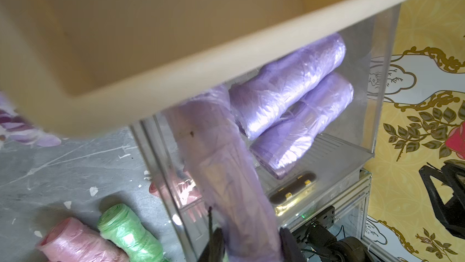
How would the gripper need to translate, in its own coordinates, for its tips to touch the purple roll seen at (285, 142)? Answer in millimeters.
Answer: Right 29 millimetres, up 16 millimetres, forward 68 millimetres
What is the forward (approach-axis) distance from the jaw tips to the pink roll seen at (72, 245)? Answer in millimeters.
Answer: 80 millimetres
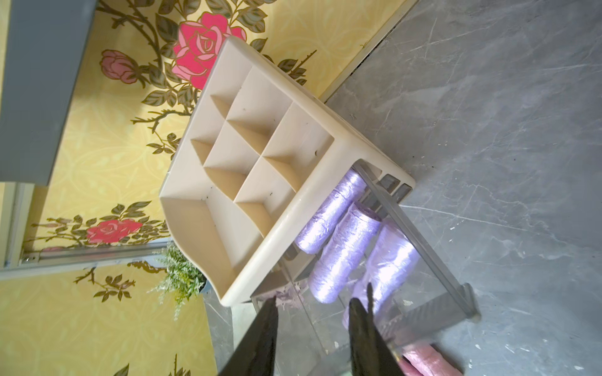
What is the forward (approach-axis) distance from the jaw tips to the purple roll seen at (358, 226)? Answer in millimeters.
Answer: 103 millimetres
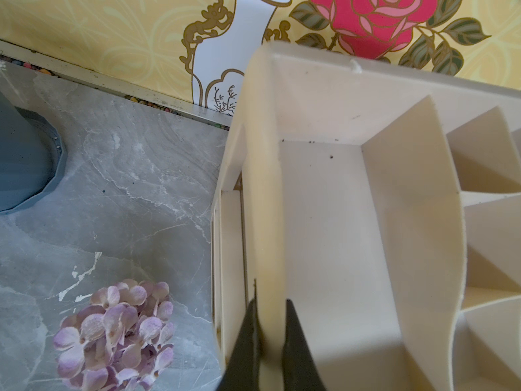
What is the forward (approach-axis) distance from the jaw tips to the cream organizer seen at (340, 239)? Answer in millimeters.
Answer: 77 millimetres
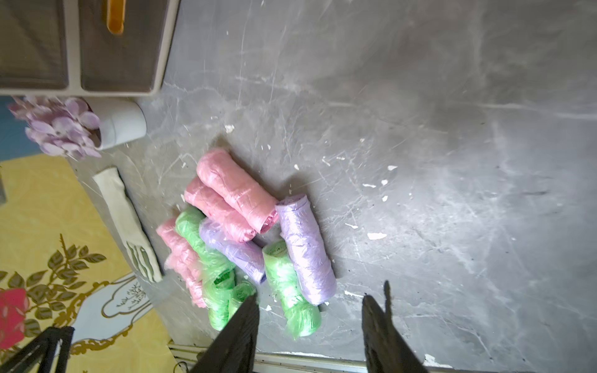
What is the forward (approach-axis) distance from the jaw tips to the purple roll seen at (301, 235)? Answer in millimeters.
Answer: 94 millimetres
